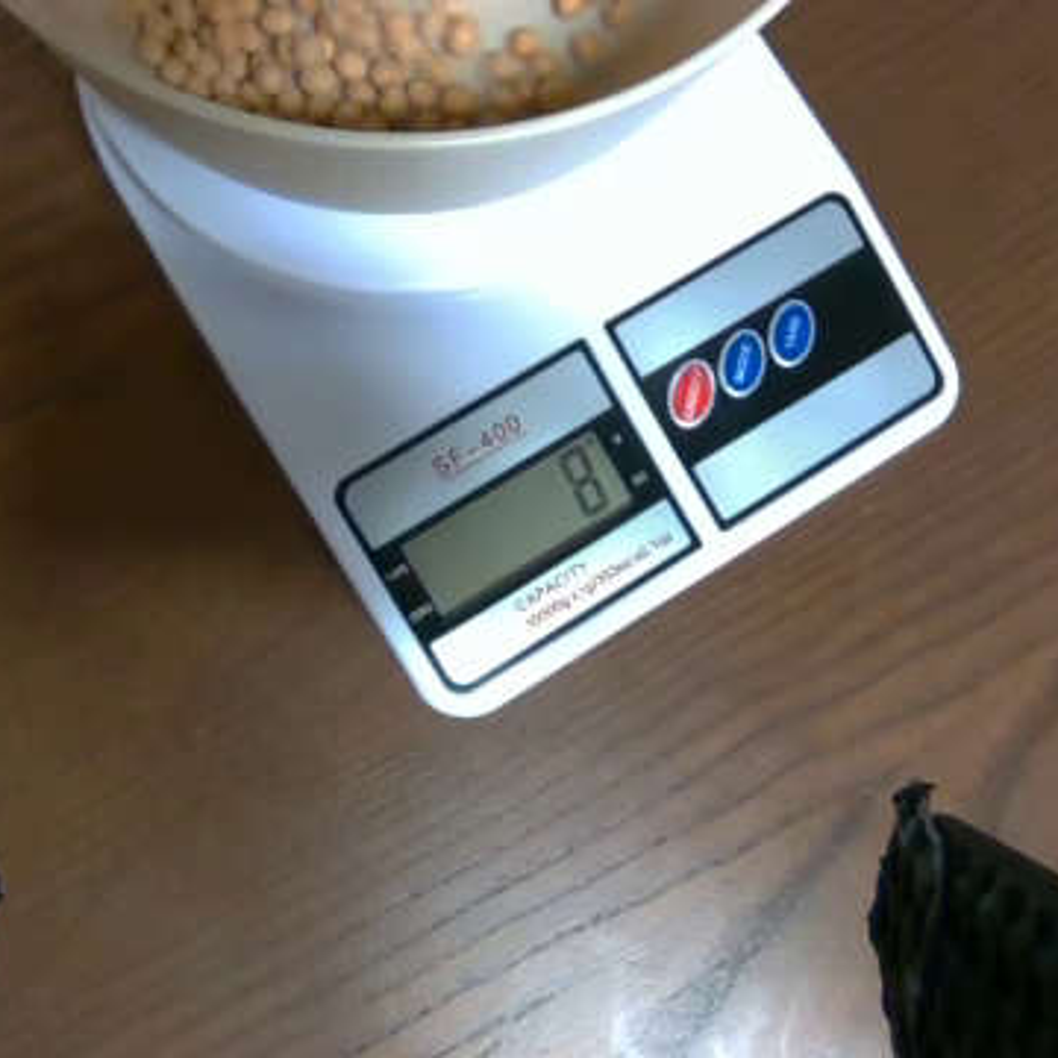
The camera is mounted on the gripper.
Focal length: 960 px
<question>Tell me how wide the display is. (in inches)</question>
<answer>I'd estimate 0.7 in.</answer>
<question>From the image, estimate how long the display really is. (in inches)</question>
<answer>I'd put the display at 2.0 in.</answer>
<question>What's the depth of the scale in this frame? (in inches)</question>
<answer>Somewhere near 8.5 in.</answer>
